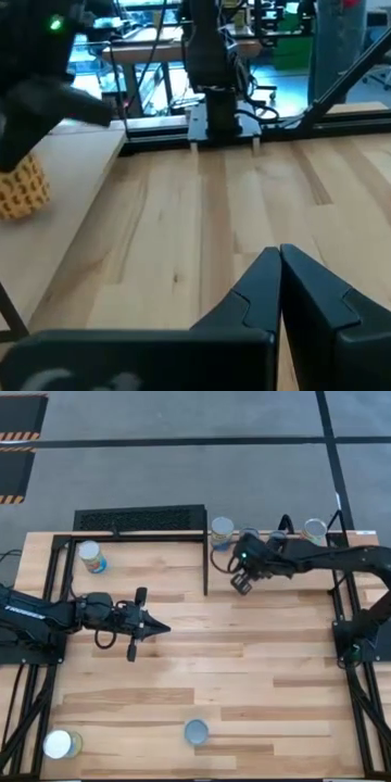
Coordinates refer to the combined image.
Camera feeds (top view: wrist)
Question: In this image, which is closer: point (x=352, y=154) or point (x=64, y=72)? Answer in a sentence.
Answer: Point (x=64, y=72) is closer.

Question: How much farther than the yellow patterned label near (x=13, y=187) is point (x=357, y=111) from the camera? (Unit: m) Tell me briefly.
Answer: About 0.303 m further away.

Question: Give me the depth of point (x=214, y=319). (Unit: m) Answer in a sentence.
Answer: I'd estimate 0.062 m.

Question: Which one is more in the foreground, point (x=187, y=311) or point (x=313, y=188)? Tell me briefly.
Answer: Point (x=187, y=311), it seems.

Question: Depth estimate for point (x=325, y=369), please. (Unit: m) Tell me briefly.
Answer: About 0.062 m.

